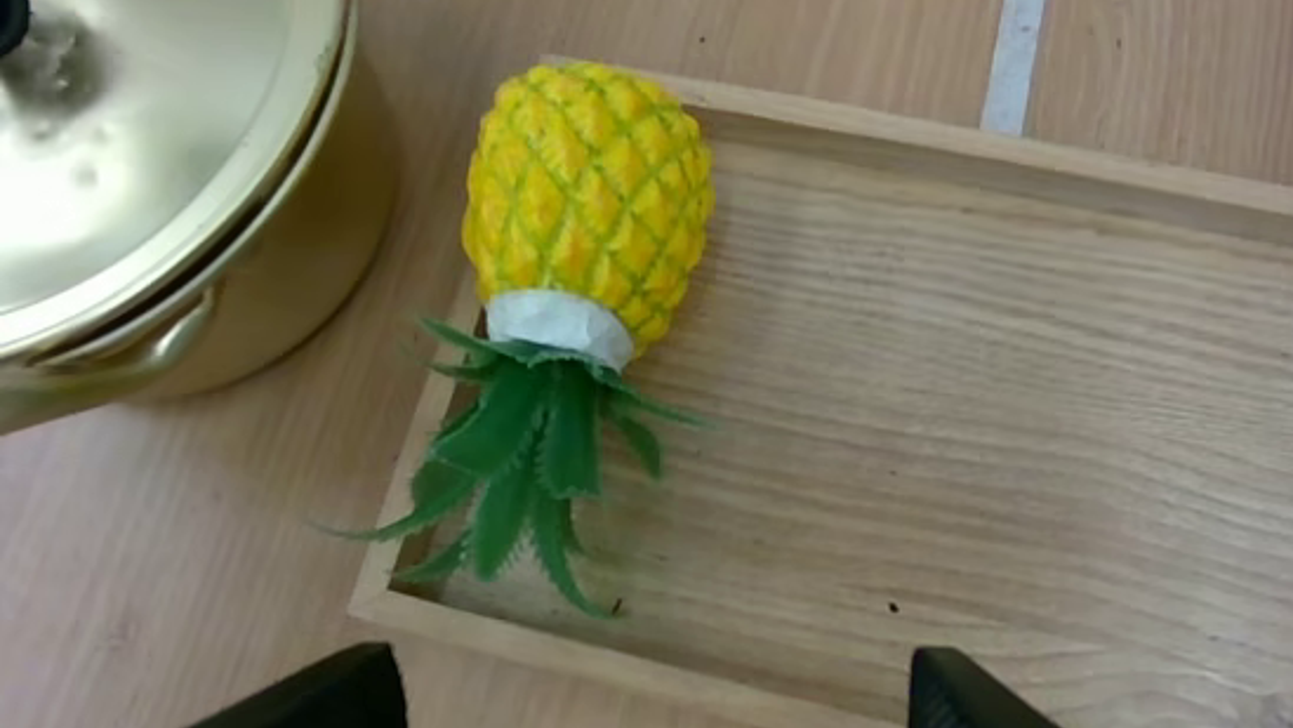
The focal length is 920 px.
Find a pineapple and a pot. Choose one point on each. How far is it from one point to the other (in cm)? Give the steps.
Pineapple: pixel (589, 184), depth ≈ 19.6 cm
Pot: pixel (201, 161), depth ≈ 19.7 cm
Gap across the image ≈ 8.5 cm
Depth gap = 19.7 - 19.6 = 0.1 cm
Total distance = √(gap across the image² + depth gap²) = √(8.5² + 0.1²) = 8.5 cm
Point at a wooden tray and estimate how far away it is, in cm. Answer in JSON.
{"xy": [1134, 432], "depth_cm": 23.2}
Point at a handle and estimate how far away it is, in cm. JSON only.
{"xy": [50, 389], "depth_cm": 18.3}
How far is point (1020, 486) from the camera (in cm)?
23.0
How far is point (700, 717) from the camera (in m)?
0.229
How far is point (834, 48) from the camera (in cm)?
27.6
